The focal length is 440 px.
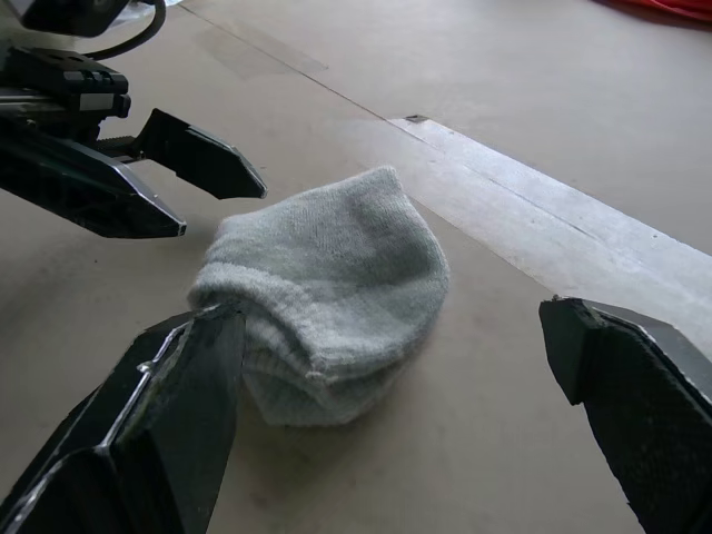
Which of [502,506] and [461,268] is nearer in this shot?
[502,506]

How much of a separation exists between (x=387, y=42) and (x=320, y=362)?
30.4 cm

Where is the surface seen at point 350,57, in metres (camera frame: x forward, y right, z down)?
(0.345, -0.004, -0.169)

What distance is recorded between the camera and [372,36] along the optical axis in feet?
1.199

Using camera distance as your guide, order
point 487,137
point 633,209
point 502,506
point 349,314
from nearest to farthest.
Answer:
point 502,506
point 349,314
point 633,209
point 487,137

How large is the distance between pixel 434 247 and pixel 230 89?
0.881 ft

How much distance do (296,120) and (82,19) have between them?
13.6 cm

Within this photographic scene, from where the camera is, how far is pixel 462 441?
0.451 ft

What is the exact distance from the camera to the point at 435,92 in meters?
0.289

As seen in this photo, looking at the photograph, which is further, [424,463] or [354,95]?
[354,95]

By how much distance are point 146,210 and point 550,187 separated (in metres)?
0.185

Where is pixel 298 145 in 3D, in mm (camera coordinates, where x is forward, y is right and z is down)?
(274, -36, -77)

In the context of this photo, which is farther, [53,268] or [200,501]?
[53,268]

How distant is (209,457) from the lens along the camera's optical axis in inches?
2.94

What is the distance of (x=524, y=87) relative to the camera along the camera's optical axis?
281mm

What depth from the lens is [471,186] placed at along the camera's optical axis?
22.5cm

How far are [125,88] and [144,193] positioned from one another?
8.1 centimetres

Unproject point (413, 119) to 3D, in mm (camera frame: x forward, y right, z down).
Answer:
(270, 36, -92)

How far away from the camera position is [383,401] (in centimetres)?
15.3

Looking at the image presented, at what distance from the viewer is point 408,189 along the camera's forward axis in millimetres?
227

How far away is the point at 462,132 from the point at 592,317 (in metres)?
0.198

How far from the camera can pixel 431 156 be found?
0.244m

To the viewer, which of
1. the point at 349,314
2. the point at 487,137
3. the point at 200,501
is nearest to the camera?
the point at 200,501
